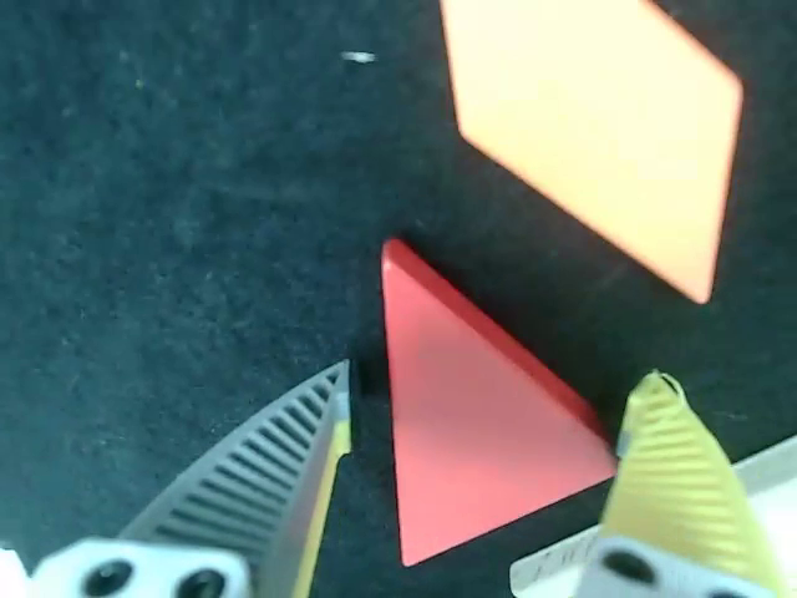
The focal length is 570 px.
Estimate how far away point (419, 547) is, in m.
0.137
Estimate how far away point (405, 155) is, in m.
0.087
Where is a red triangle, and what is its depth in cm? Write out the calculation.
Pixel: (496, 441)
Opposite edges: (392, 403), (572, 391)
Apparent span = √((572 − 392)² + (403 − 391)²) = 180 px
Actual span ≈ 3.4 cm
Depth = focal length × actual span / apparent span = 570 × 3.4 / 180 = 10.8 cm
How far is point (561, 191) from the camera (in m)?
0.085
